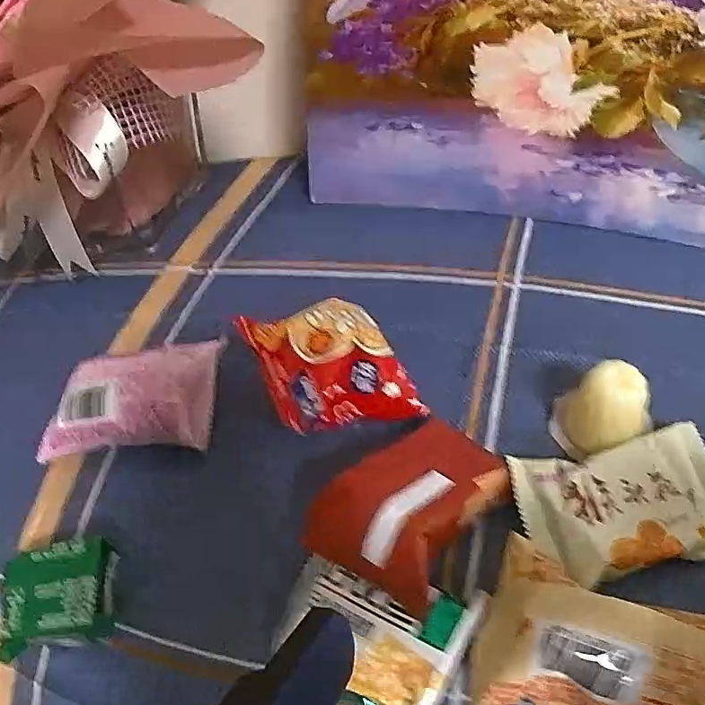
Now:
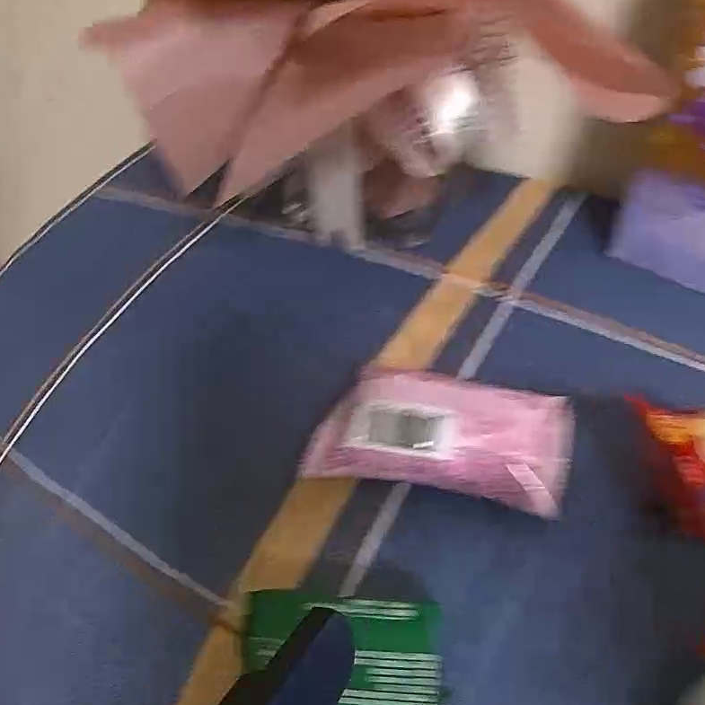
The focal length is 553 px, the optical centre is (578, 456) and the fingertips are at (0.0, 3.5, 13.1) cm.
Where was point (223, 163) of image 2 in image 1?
out of view
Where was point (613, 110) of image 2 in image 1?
[227, 79]
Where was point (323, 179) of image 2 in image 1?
[46, 227]
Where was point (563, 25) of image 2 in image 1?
[148, 34]
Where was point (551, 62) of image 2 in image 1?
[157, 67]
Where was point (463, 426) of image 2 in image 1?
[121, 387]
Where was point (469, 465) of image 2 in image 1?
[126, 419]
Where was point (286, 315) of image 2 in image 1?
[49, 339]
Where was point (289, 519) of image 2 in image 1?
[43, 500]
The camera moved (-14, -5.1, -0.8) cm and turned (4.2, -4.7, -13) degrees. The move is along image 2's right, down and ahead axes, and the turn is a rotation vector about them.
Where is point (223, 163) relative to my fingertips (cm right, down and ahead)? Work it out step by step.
Same point in image 1: out of view, so can't triangulate
Estimated depth ≈ 20.6 cm
Right of the camera ≈ -17.9 cm
Down from the camera ≈ -14.7 cm
Offset = (right, down, depth) - fingertips = (-17.9, -14.7, 20.6) - (0.0, 3.5, 13.1) = (-17.9, -18.2, 7.5) cm
If I closed now, would that point be between the fingertips? no
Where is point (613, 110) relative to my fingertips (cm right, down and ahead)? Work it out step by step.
Same point in image 1: (227, 79)
Lens distortion: too large to triangulate
Estimated depth ≈ 21.7 cm
Right of the camera ≈ 1.6 cm
Down from the camera ≈ -15.8 cm
Offset = (right, down, depth) - fingertips = (1.6, -15.8, 21.7) - (0.0, 3.5, 13.1) = (1.6, -19.3, 8.6) cm
If I closed now, would that point be between the fingertips? no
